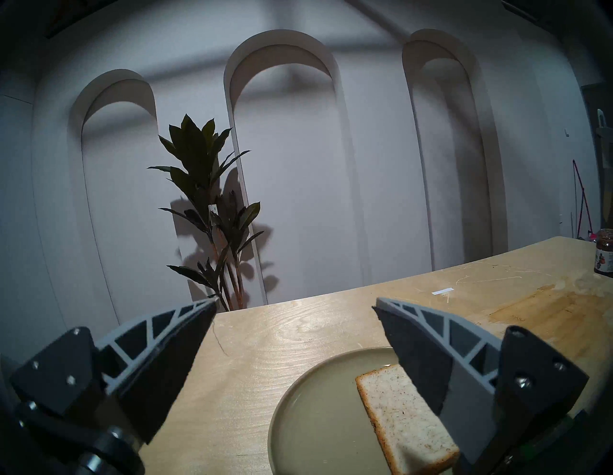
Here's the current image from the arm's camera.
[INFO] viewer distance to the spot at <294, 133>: 1.71 meters
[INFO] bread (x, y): <405, 421>
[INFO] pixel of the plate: <315, 415>
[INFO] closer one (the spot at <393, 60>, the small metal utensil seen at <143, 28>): no small metal utensil visible
